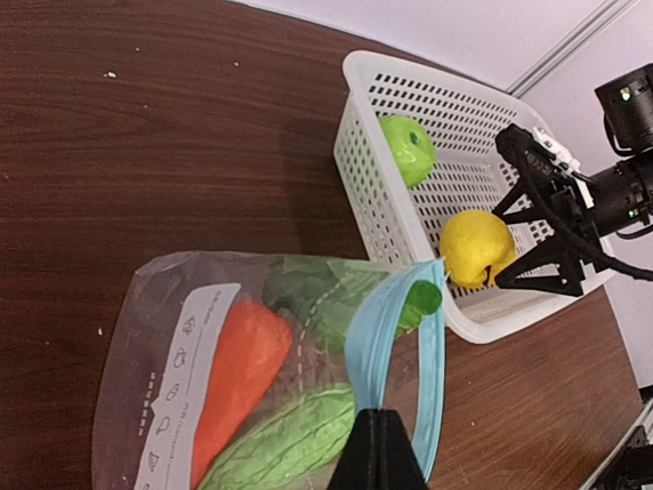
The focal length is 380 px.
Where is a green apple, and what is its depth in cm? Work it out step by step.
Location: (413, 150)
Edge pixels: (398, 115), (424, 177)
Apparent size = √((424 − 398)² + (177 − 115)²) = 67 px
Actual size ≈ 6.3 cm
Distance = focal length × actual size ÷ apparent size = 380 × 6.3 ÷ 67 = 35.7 cm
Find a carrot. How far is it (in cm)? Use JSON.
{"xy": [254, 344], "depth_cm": 19.1}
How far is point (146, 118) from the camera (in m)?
0.289
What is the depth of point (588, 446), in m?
0.400
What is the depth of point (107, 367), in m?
0.193
